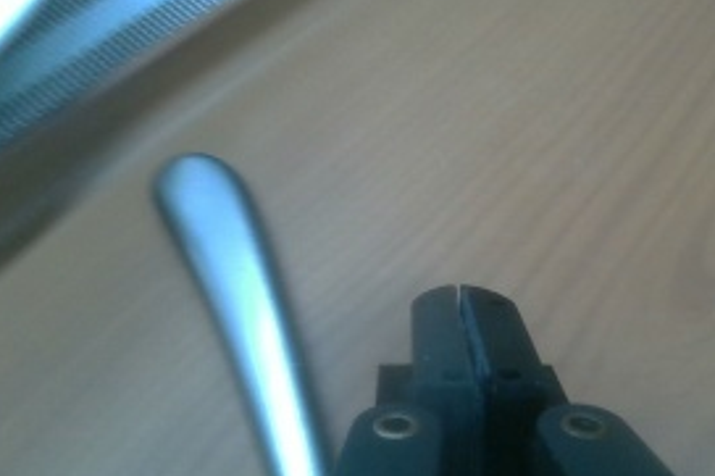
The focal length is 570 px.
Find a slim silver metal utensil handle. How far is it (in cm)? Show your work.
Pixel: (240, 322)
Edge pixels: (222, 336), (287, 309)
Size in pixels = sqrt((287 - 222)**2 + (336 - 309)**2) = 70 px
Actual size ~ 1.4 cm
Depth = focal length * actual size / size in pixels = 570 * 1.4 / 70 = 11.4 cm
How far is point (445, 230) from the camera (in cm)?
12.7
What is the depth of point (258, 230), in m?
0.121
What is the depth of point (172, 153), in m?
0.126
